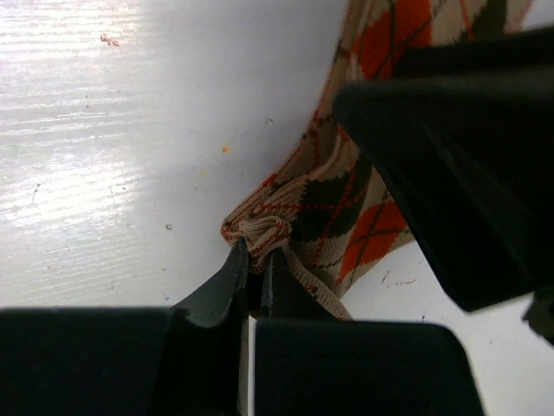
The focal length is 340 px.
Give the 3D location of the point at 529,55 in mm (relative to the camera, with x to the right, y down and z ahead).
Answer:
(77, -47, 102)

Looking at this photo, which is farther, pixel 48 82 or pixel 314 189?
pixel 314 189

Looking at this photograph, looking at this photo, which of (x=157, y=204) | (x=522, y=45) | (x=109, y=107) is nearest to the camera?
(x=522, y=45)

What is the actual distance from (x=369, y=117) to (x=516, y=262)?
0.06m

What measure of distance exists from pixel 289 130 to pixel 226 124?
2.7 cm

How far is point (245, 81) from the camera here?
0.434ft

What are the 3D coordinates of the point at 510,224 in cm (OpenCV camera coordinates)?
(5.8, 0.3, 8.3)

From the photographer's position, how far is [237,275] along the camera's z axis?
103 millimetres

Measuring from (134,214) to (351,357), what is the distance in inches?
5.24

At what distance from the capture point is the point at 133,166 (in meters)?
0.14

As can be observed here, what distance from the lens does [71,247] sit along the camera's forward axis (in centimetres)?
14.5

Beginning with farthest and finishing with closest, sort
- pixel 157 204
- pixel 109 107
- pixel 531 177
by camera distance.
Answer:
pixel 157 204 > pixel 109 107 > pixel 531 177

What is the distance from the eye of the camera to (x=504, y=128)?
0.08 m

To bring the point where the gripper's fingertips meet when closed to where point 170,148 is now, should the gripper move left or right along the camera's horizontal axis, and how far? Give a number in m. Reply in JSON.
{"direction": "left", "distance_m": 0.037}

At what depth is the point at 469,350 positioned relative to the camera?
0.812ft

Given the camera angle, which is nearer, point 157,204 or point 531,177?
point 531,177

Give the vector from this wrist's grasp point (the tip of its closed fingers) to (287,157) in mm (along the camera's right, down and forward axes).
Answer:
(11, -41, 1)

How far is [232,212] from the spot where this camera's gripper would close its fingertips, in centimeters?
2.2

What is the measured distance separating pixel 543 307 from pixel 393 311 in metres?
0.13

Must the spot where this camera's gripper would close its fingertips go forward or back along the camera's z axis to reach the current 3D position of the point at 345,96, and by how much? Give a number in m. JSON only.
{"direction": "back", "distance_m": 0.038}

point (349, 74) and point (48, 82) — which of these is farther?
point (349, 74)

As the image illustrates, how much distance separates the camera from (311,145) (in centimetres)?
14.8

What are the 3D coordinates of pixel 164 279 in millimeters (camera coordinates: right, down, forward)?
(-54, 33, 163)

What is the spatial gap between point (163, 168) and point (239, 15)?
6.5 cm

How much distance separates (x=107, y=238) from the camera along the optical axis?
14.7cm

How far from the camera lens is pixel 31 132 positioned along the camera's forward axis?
4.85 inches

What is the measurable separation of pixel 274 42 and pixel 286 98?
2.1 centimetres
